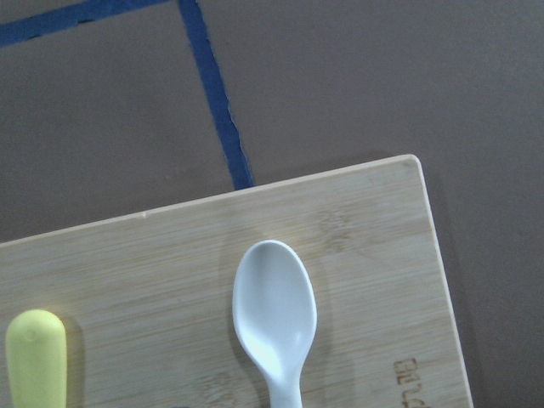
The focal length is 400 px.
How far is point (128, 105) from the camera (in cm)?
17.9
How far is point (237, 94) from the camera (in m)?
0.182
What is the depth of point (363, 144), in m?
0.185
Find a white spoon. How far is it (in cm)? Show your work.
Position in the image: (274, 314)
Edge pixels: (234, 324), (315, 324)
Size in the image = 315 - 234 = 81 px
True size: about 3.3 cm
Depth = focal length * true size / size in the image = 400 * 3.3 / 81 = 16.3 cm
